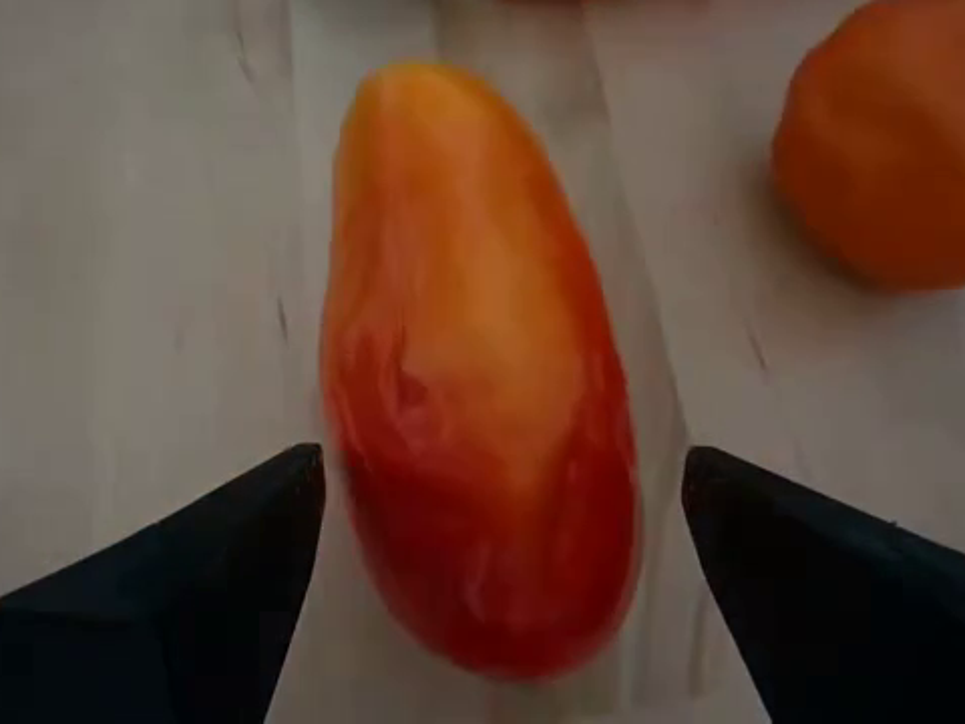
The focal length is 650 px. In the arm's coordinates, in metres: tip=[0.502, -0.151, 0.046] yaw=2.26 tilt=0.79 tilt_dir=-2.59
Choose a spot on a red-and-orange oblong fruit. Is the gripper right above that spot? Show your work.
Red-and-orange oblong fruit: pixel (473, 403)
Going straight down, the gripper lands at: (516, 481)
Offset right in the picture: about -0.009 m
Offset up in the picture: about 0.008 m
Picture right, in the arm's axes = (cos(yaw), sin(yaw)) = (cos(2.26), sin(2.26)) = (-0.636, 0.772)
Picture up, in the arm's axes = (-sin(yaw), cos(yaw)) = (-0.772, -0.636)
Move = offset right * picture right + offset up * picture up = -0.009 * (-0.636, 0.772) + 0.008 * (-0.772, -0.636) = (0.000, -0.012) m
Target = tip + move = (0.502, -0.151) + (0.000, -0.012) = (0.502, -0.163) m
Length of the move = sqrt(0.000^2 + (-0.012)^2) = 0.012 m
Lined up (within 0.02 m)? 0.012 < 0.02, so yes
